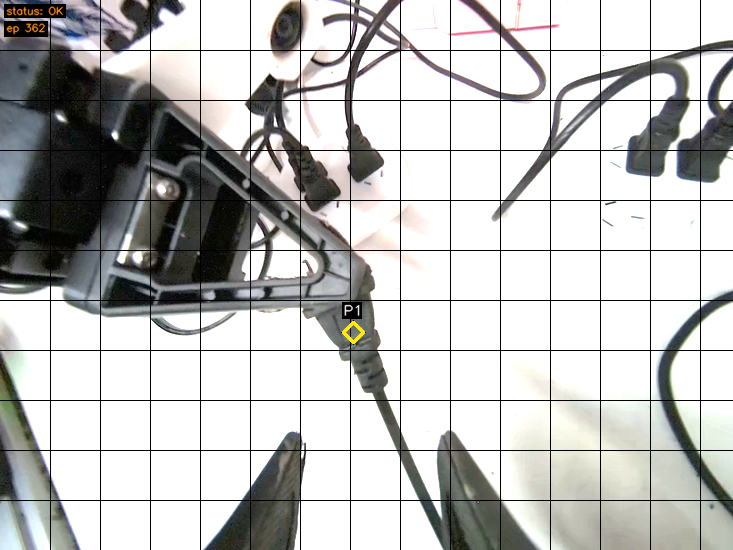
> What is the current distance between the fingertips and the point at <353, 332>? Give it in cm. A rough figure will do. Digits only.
3
